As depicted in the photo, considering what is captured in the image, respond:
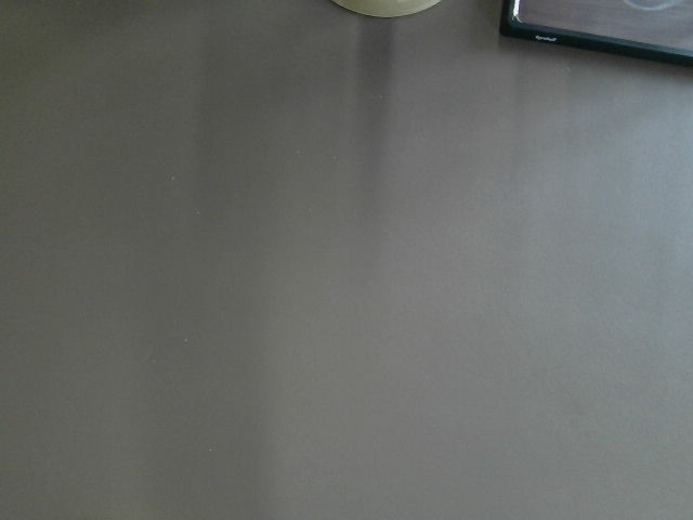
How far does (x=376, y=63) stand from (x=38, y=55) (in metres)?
0.253

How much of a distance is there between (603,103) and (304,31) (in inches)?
9.23

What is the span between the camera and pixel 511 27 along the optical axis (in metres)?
0.370

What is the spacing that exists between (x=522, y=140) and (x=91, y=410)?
38.4 centimetres

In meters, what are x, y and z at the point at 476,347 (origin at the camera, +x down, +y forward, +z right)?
(0.069, 0.387, 0.100)

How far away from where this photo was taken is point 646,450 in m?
0.395

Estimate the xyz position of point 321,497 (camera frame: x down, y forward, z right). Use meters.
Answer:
(0.183, 0.382, -0.020)

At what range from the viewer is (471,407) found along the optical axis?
388 millimetres

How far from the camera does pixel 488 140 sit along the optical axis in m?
0.382

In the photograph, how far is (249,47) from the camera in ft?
1.224

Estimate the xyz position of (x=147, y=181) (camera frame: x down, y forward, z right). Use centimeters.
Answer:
(-5.7, 37.2, -14.9)

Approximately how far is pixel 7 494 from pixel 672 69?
60.1 cm

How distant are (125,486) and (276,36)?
0.356 metres

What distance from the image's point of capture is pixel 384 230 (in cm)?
38.1

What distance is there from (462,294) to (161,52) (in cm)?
29.0

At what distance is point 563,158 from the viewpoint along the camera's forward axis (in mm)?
385

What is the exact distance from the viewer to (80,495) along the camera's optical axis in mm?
374

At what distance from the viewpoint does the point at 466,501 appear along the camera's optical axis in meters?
0.389
